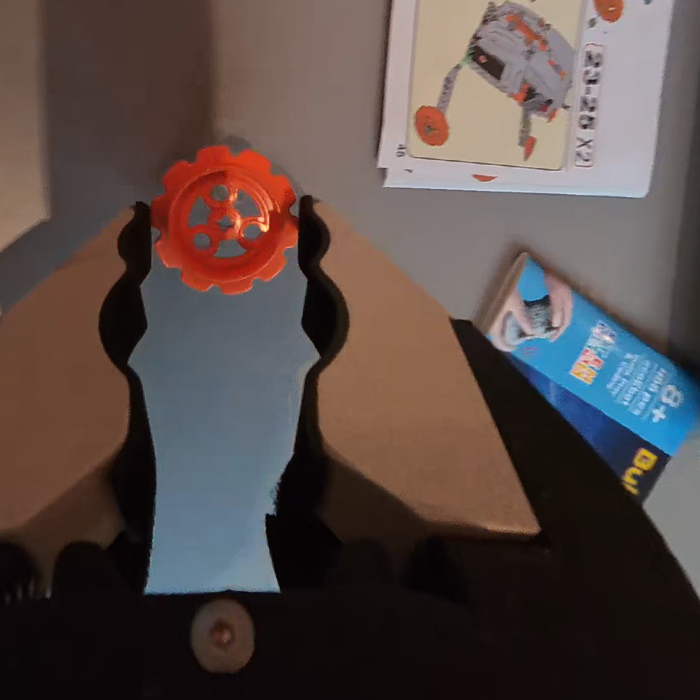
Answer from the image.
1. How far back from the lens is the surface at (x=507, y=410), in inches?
approximately 3.4 inches
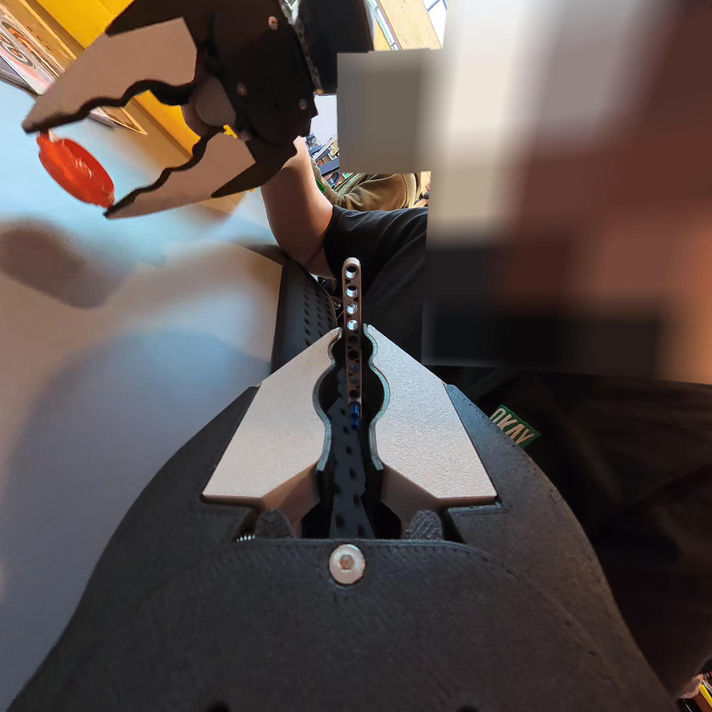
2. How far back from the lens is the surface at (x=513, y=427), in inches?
approximately 10.6 inches
